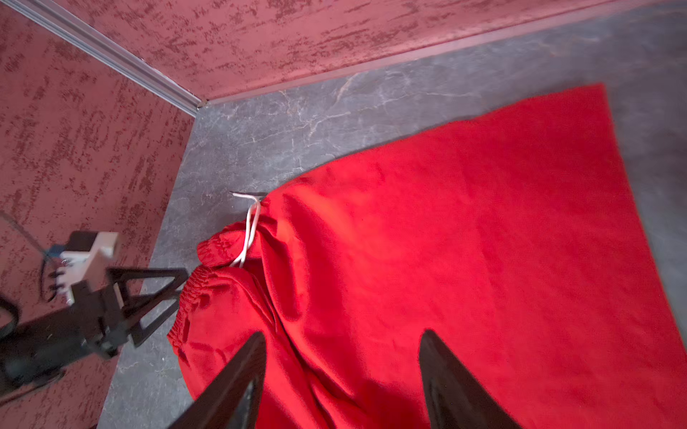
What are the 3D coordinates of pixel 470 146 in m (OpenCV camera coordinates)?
(0.139, -0.064, 0.256)

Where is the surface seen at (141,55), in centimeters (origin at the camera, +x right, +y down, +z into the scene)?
(-42.1, -30.8, 51.1)

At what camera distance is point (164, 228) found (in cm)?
54.0

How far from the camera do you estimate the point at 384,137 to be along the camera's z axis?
1.046 feet

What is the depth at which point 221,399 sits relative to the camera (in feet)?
0.213

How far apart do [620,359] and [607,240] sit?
0.079m

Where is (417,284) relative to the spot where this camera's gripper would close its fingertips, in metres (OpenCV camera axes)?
(0.080, 0.020, 0.152)

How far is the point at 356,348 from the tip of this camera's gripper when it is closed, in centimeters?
18.6

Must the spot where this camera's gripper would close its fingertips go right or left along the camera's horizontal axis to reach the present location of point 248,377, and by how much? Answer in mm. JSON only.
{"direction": "left", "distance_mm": 29}

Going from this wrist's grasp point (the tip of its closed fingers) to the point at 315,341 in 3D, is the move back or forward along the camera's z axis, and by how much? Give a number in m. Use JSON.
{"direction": "forward", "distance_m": 0.162}

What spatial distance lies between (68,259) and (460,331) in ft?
1.453

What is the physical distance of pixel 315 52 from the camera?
39.3cm

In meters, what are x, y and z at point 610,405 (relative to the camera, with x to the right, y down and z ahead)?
(0.186, 0.126, 0.165)

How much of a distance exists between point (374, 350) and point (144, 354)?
477 millimetres

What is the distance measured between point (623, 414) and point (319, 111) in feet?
1.385

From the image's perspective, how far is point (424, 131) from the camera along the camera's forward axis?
0.289 meters

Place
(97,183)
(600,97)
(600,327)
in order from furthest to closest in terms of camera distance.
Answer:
(97,183), (600,97), (600,327)

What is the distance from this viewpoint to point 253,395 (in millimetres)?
84

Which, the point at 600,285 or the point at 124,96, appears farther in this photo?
the point at 124,96

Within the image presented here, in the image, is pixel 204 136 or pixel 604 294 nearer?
pixel 604 294

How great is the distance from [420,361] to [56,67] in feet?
2.385

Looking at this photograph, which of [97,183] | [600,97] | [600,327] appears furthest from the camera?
[97,183]

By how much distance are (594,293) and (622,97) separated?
0.162m

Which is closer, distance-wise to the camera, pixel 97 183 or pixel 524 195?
pixel 524 195

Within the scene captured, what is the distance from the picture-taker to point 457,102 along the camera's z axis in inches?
11.04

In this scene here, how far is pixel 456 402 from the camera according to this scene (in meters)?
0.062

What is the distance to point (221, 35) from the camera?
40.1 cm
